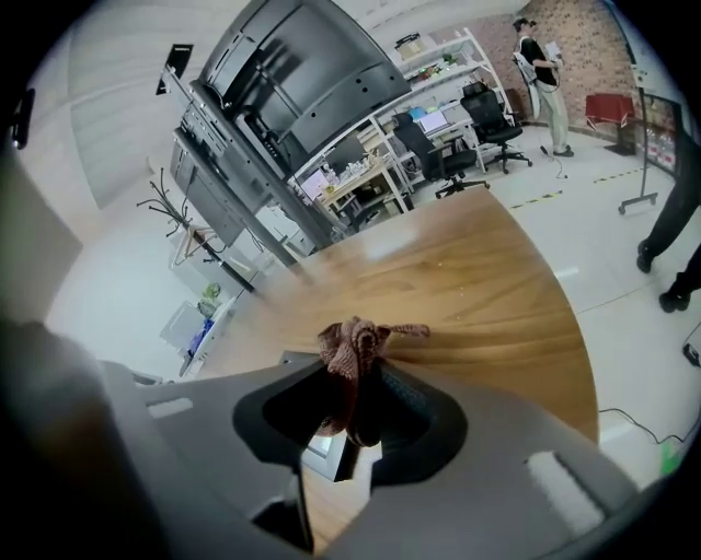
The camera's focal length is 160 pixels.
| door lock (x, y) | no door lock in this image |
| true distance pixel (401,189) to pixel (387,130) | 100 cm |
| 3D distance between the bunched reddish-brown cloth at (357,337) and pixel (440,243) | 20 cm |
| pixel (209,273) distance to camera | 122 cm |
